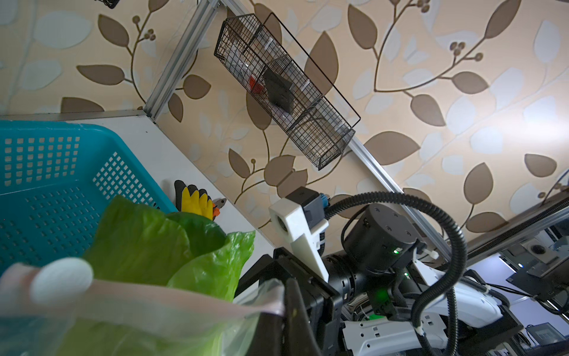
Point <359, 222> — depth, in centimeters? Estimated at 24 cm.
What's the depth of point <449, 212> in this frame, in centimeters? I'd estimate 60 cm.
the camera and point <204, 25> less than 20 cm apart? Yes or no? no
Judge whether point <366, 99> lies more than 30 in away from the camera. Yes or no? no
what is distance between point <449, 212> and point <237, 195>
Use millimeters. roughly 691 mm
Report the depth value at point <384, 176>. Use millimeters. Maybe 579 mm.
